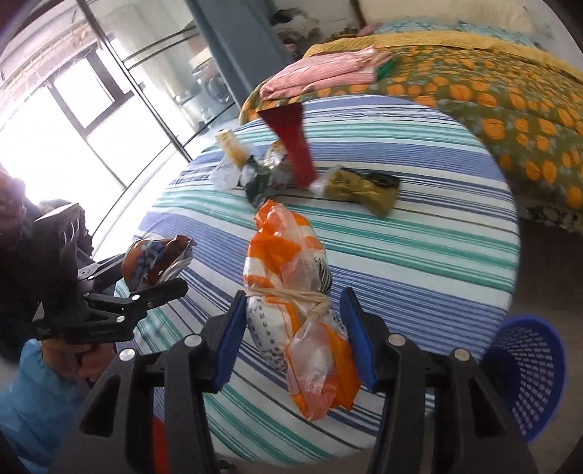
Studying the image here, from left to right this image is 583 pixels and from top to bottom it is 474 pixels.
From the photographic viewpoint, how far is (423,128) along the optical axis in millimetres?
281

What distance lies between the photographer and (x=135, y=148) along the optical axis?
8.021 feet

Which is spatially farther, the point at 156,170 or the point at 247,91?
the point at 156,170

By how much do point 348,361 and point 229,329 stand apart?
52 millimetres

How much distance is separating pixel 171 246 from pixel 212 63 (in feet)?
8.828

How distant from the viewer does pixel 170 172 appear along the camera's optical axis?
2312 mm

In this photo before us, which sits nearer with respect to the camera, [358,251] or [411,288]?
[411,288]

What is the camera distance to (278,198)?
0.298 m

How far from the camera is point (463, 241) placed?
0.162 m

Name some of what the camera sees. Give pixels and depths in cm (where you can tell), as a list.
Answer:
- gold wrapper (364, 185): 22.0 cm
- blue mesh basket (528, 372)
- orange-and-white plastic bag (289, 256): 13.4 cm

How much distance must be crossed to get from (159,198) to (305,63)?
22.94 inches

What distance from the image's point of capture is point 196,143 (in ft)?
6.239

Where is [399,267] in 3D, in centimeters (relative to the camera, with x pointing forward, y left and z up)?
(17.6, -9.0, -2.5)

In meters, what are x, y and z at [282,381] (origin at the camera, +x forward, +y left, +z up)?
(0.154, 0.007, -0.112)

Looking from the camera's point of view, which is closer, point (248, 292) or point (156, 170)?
point (248, 292)

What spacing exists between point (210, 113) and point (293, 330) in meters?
3.049

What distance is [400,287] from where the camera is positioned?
0.166 m

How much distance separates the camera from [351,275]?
19.0 centimetres
